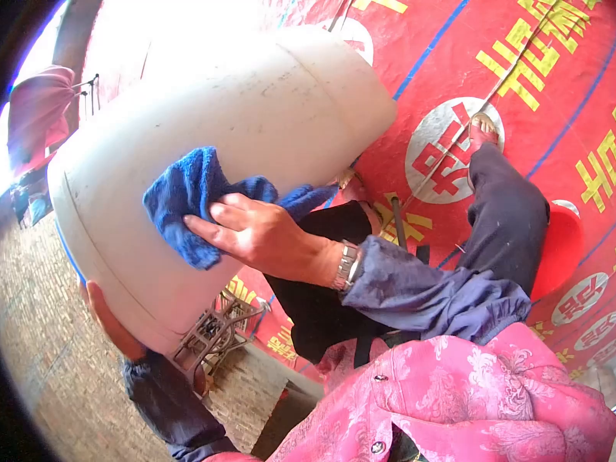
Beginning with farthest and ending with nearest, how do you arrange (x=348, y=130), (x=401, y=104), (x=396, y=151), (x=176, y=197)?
1. (x=396, y=151)
2. (x=401, y=104)
3. (x=348, y=130)
4. (x=176, y=197)

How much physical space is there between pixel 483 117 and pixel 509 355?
681 millimetres

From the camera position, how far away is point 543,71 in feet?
1.017

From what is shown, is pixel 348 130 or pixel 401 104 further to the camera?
pixel 401 104

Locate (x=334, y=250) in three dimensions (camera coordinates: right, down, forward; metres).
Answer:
(0.028, 0.022, 0.259)

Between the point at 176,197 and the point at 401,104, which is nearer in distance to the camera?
the point at 176,197

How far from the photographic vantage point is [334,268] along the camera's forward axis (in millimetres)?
254

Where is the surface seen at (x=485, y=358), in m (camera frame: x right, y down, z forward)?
(0.135, 0.102, 0.128)

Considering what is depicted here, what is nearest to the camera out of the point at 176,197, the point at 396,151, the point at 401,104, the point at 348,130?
the point at 176,197

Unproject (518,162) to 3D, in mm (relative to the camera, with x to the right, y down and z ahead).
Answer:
(664, -230, 516)

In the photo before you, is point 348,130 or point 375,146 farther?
point 375,146

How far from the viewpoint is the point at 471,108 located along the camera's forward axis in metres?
0.517

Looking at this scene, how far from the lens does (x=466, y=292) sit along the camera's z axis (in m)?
0.203

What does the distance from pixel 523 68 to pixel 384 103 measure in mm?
512

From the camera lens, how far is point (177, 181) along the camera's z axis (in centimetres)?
22.9

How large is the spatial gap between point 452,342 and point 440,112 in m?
0.663

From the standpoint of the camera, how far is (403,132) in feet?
2.126

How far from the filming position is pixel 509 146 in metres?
0.505

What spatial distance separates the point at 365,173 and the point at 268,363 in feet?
6.823

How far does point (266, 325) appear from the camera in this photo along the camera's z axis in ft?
5.568

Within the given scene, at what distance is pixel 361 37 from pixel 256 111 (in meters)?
0.545

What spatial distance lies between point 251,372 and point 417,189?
2.312 metres

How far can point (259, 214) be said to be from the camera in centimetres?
23.3
